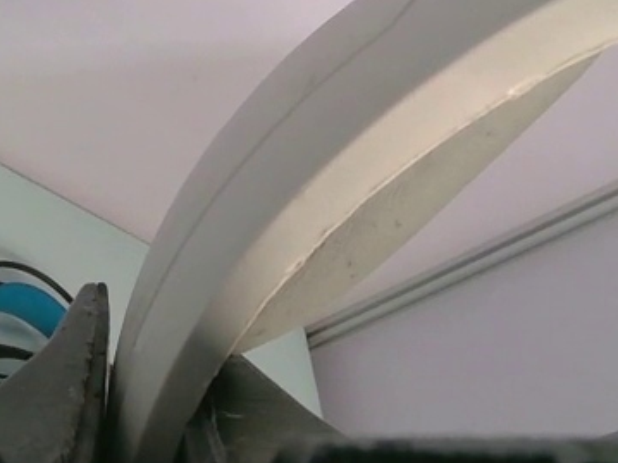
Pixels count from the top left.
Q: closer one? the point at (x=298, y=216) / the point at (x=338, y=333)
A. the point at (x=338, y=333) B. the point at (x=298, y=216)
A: B
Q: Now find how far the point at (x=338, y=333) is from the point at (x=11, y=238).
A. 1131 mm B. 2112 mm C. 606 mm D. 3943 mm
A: C
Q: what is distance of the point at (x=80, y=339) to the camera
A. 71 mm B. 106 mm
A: B
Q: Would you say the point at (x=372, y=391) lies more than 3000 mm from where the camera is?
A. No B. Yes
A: A
